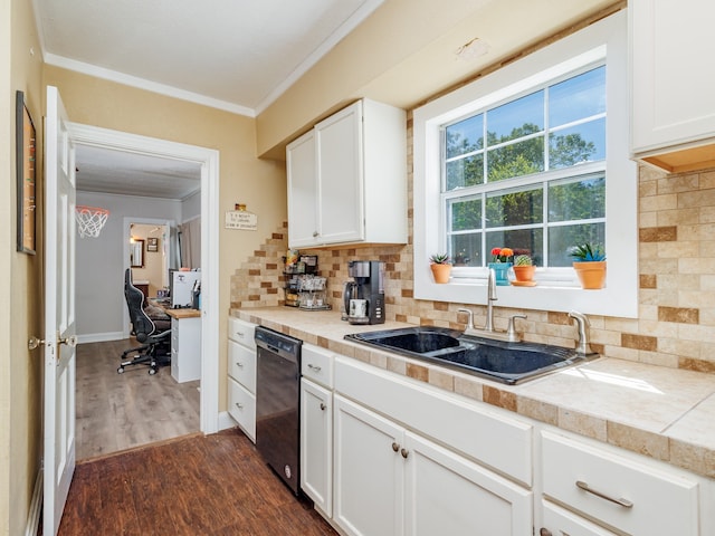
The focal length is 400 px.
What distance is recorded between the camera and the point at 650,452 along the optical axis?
788 millimetres

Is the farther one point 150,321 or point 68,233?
point 150,321

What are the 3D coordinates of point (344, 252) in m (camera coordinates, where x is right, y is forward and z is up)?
(-0.09, 2.85, 0.11)

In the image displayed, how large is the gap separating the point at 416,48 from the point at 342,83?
0.58m

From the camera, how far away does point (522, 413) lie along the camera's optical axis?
1.01 m

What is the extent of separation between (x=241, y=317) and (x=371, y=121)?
1.59 m

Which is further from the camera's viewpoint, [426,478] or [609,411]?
[426,478]

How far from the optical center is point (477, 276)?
79.8 inches

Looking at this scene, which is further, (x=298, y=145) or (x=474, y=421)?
(x=298, y=145)

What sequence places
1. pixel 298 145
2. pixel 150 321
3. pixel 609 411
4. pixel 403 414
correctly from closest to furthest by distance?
1. pixel 609 411
2. pixel 403 414
3. pixel 298 145
4. pixel 150 321

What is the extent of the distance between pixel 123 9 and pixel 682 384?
2.70 m

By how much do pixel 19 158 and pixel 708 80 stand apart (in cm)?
210

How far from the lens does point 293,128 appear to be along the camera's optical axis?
8.58 ft

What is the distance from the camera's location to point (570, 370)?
1238 millimetres

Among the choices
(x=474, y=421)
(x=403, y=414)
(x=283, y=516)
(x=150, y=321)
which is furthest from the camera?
(x=150, y=321)

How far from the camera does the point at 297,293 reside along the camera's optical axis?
3125mm

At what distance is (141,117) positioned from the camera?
266cm

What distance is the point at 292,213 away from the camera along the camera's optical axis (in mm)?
2828

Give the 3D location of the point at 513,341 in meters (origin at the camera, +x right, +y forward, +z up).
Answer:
(0.64, 1.63, -0.30)

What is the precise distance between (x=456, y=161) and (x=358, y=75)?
0.68m

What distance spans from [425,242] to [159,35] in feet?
5.96

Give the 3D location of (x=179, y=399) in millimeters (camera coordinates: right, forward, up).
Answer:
(-1625, 3619, -1197)

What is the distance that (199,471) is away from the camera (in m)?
2.33
